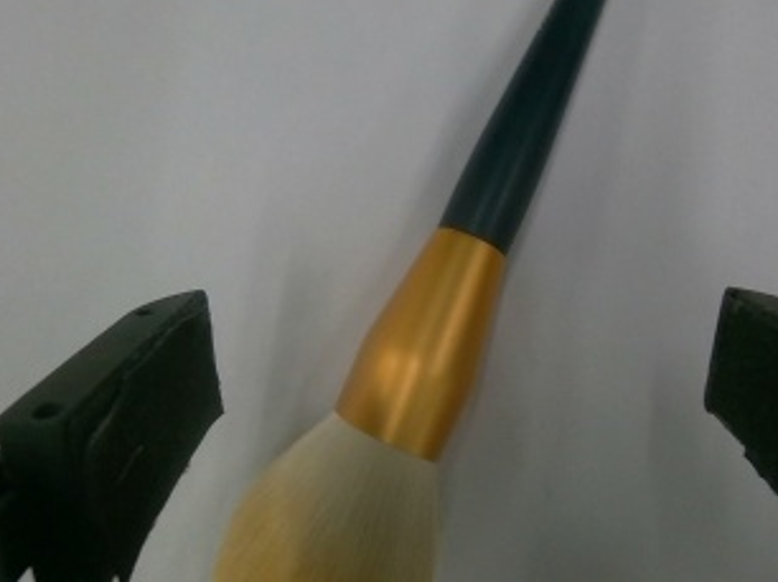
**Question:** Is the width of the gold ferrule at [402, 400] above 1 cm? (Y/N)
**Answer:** Y

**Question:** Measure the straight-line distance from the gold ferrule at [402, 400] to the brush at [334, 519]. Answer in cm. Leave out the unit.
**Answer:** 2.4

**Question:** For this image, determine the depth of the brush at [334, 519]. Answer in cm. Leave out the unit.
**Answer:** 9.7

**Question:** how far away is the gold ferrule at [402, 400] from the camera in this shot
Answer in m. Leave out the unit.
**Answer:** 0.107

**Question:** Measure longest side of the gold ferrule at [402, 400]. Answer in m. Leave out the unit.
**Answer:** 0.045

